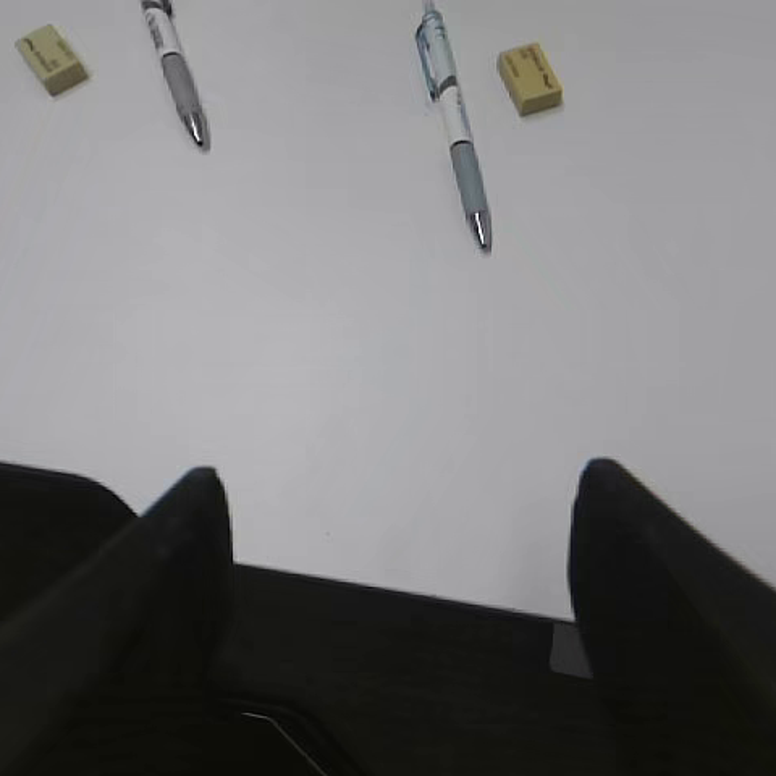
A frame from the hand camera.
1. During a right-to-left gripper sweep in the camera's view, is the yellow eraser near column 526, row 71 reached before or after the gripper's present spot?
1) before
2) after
1
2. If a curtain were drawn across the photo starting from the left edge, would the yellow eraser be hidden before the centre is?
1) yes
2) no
2
